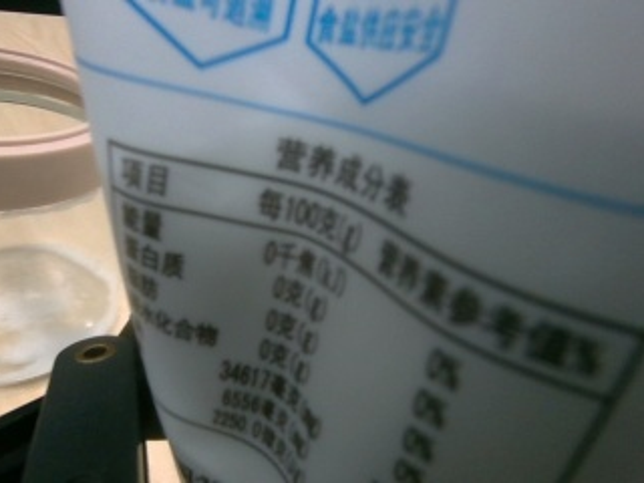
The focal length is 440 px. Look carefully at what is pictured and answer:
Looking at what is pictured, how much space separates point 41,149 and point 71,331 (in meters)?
0.095

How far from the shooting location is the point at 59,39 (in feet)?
1.364

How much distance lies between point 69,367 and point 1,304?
13.6 cm

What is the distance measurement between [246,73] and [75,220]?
21.2 cm

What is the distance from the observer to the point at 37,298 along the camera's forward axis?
17.8 cm

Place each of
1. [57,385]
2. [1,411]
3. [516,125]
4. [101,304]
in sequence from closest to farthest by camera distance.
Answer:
[516,125] → [57,385] → [1,411] → [101,304]

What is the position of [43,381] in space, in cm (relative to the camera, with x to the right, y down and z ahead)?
(-10.2, 5.2, 15.2)

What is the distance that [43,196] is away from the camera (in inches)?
4.32

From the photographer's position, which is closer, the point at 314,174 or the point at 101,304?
the point at 314,174

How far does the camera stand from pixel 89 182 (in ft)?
0.396

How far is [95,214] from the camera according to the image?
231 millimetres

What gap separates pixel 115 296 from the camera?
19.1 cm

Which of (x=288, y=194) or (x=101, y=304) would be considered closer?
(x=288, y=194)

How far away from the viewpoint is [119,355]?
0.074 meters

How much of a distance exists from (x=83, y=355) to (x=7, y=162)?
2.30 inches

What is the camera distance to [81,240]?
212mm

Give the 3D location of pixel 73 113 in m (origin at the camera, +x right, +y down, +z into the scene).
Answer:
(-0.084, -0.043, 0.141)
